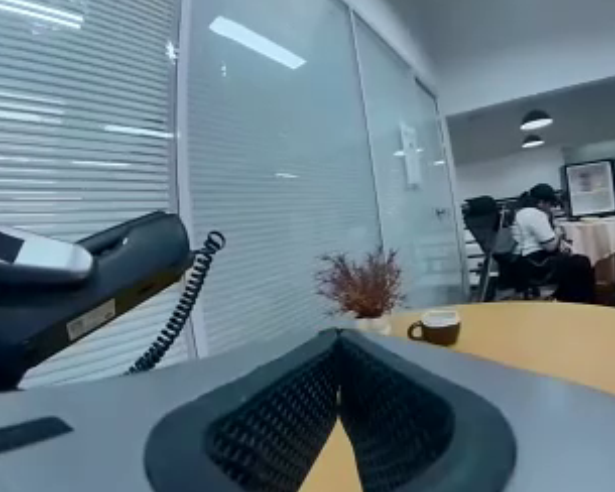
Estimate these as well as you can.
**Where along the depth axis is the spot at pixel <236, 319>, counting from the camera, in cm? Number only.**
89.5

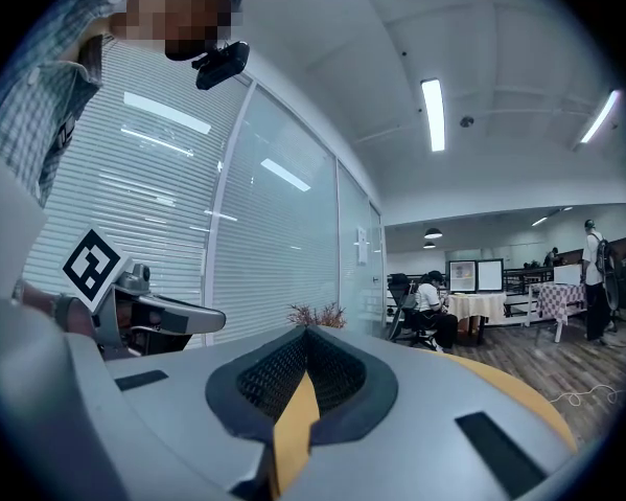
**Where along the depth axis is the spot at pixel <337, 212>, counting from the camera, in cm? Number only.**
147.5

